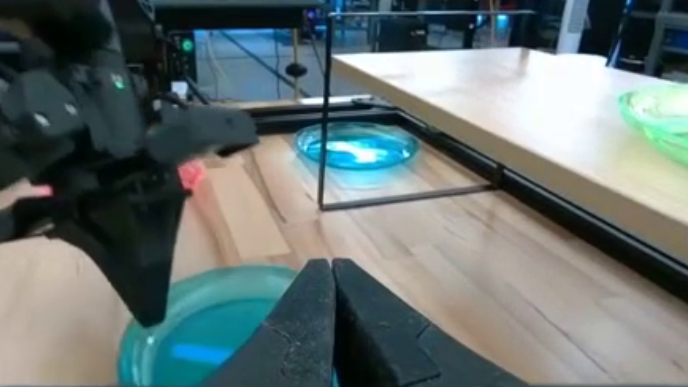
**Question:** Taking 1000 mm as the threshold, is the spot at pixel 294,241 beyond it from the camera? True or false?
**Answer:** false

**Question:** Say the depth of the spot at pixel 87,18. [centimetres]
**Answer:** It's 23 cm away.

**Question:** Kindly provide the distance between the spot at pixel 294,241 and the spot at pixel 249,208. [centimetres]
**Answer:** It's about 8 cm.

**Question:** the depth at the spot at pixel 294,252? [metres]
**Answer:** It's 0.42 m away.

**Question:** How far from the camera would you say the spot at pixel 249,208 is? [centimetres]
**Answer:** It's about 49 cm away.

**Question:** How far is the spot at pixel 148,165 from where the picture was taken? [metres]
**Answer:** Somewhere near 0.24 m.

